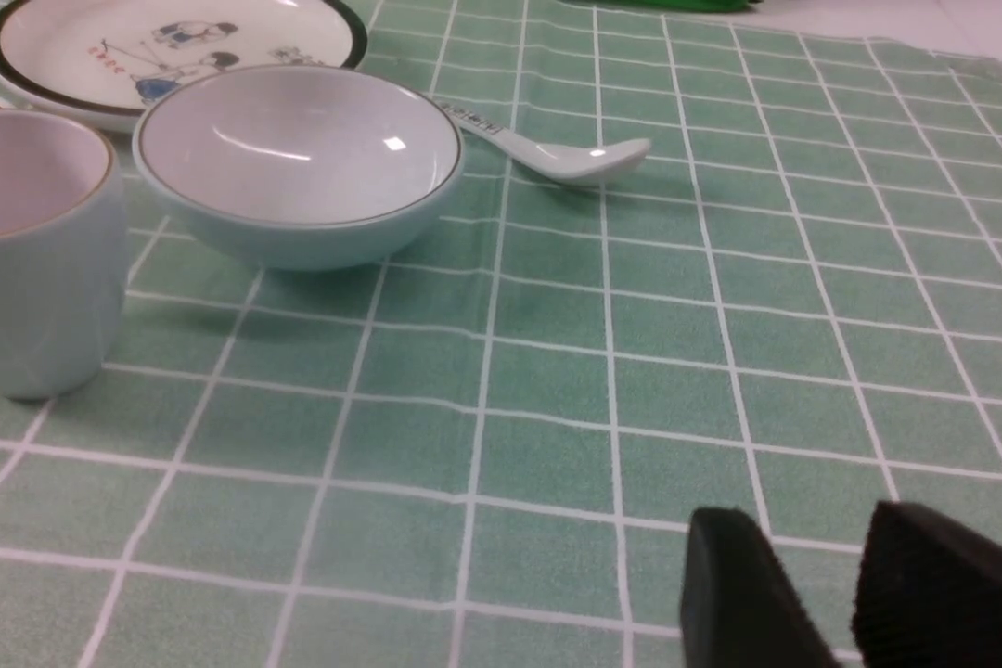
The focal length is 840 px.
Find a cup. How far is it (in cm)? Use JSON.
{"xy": [1, 241], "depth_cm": 22.9}
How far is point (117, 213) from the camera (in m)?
0.263
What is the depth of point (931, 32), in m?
0.632
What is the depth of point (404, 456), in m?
0.287
